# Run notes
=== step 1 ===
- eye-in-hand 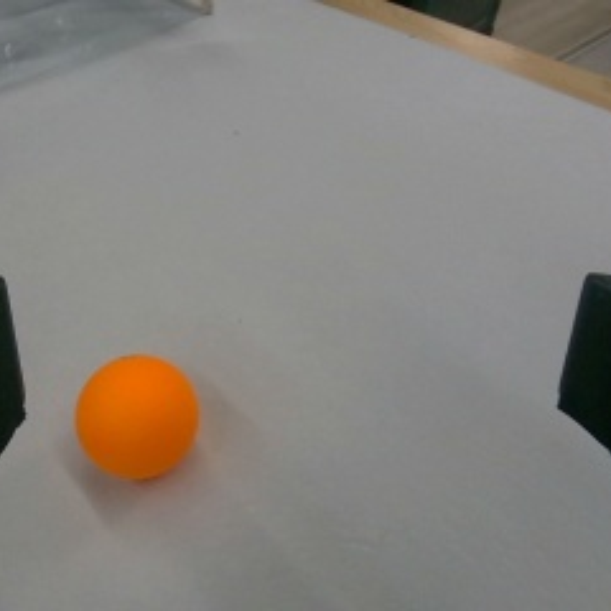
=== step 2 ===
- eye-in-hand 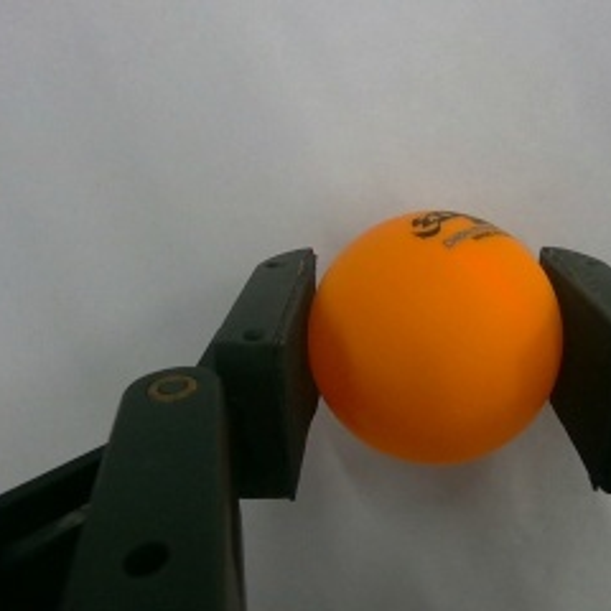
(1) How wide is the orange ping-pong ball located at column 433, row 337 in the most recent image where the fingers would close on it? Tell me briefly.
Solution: About 3.9 centimeters across.
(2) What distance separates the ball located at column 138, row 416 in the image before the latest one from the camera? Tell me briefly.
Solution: Depth: 16.9 centimeters.
